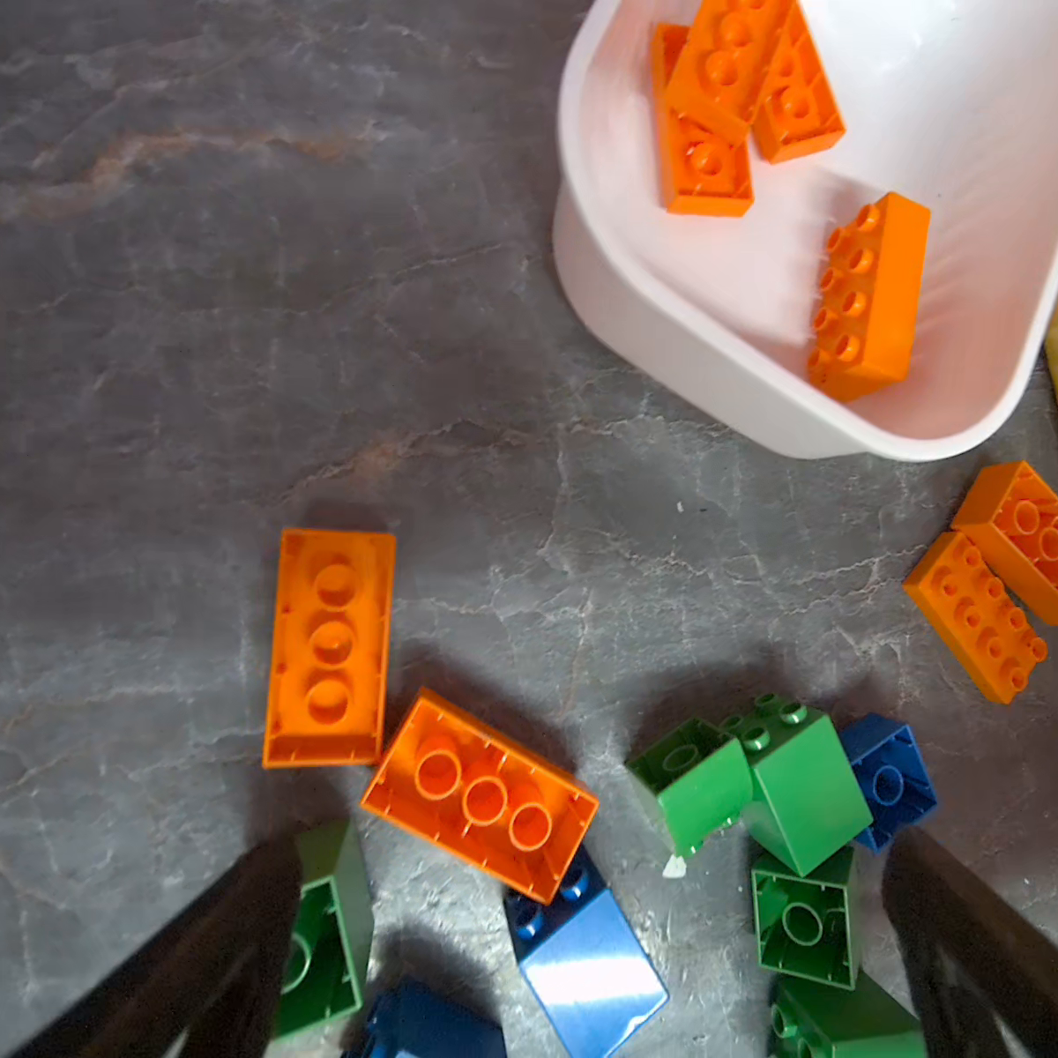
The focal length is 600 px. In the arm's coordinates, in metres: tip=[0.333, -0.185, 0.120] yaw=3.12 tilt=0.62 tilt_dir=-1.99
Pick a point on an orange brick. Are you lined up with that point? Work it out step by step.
Orange brick: at (460, 784)
Going straight down, the gripper lands at: (506, 734)
Offset right in the picture ≈ -0.013 m
Offset up in the picture ≈ -0.013 m
Picture right, in the arm's axes = (cos(yaw), sin(yaw)) = (cos(3.12), sin(3.12)) = (-1.000, 0.022)
Picture up, in the arm's axes = (-sin(yaw), cos(yaw)) = (-0.022, -1.000)
Move = offset right · picture right + offset up · picture up = -0.013 · (-1.000, 0.022) + (-0.013) · (-0.022, -1.000) = (0.013, 0.013) m
New position = tip + move = (0.333, -0.185) + (0.013, 0.013) = (0.346, -0.172) m
Distance to move = √(0.013² + 0.013²) = 0.018 m
Lined up (within 0.02 m)? 0.018 < 0.02, so yes
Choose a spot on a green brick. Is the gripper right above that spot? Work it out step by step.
Green brick: at (689, 773)
Going straight down, the gripper lands at: (506, 734)
Offset right in the picture ≈ 0.056 m
Offset up in the picture ≈ -0.013 m
Picture right, in the arm's axes = (cos(yaw), sin(yaw)) = (cos(3.12), sin(3.12)) = (-1.000, 0.022)
Picture up, in the arm's axes = (-sin(yaw), cos(yaw)) = (-0.022, -1.000)
Move = offset right · picture right + offset up · picture up = 0.056 · (-1.000, 0.022) + (-0.013) · (-0.022, -1.000) = (-0.056, 0.014) m
New position = tip + move = (0.333, -0.185) + (-0.056, 0.014) = (0.277, -0.171) m
Distance to move = √((-0.056)² + 0.014²) = 0.058 m
Lined up (within 0.02 m)? 0.058 ≥ 0.02, so no
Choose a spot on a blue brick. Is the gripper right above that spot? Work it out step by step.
Blue brick: at (877, 743)
Going straight down, the gripper lands at: (506, 734)
Offset right in the picture ≈ 0.133 m
Offset up in the picture ≈ -0.011 m
Picture right, in the arm's axes = (cos(yaw), sin(yaw)) = (cos(3.12), sin(3.12)) = (-1.000, 0.022)
Picture up, in the arm's axes = (-sin(yaw), cos(yaw)) = (-0.022, -1.000)
Move = offset right · picture right + offset up · picture up = 0.133 · (-1.000, 0.022) + (-0.011) · (-0.022, -1.000) = (-0.133, 0.014) m
New position = tip + move = (0.333, -0.185) + (-0.133, 0.014) = (0.200, -0.171) m
Distance to move = √((-0.133)² + 0.014²) = 0.134 m
Lined up (within 0.02 m)? 0.134 ≥ 0.02, so no
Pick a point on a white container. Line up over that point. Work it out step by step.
White container: at (978, 90)
Going straight down, the gripper lands at: (506, 734)
Offset right in the picture ≈ 0.206 m
Offset up in the picture ≈ 0.243 m
Picture right, in the arm's axes = (cos(yaw), sin(yaw)) = (cos(3.12), sin(3.12)) = (-1.000, 0.022)
Picture up, in the arm's axes = (-sin(yaw), cos(yaw)) = (-0.022, -1.000)
Move = offset right · picture right + offset up · picture up = 0.206 · (-1.000, 0.022) + 0.243 · (-0.022, -1.000) = (-0.211, -0.238) m
New position = tip + move = (0.333, -0.185) + (-0.211, -0.238) = (0.122, -0.423) m
Distance to move = √((-0.211)² + (-0.238)²) = 0.318 m
Lined up to begin with (within 0.02 m)? 0.318 ≥ 0.02, so no
